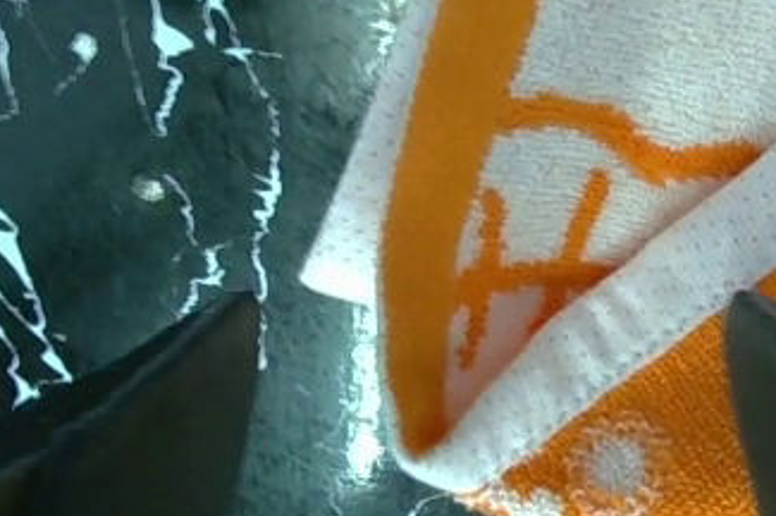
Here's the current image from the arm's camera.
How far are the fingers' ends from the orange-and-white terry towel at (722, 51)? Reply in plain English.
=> From the end effector fingertips to the orange-and-white terry towel it is 5.5 cm.
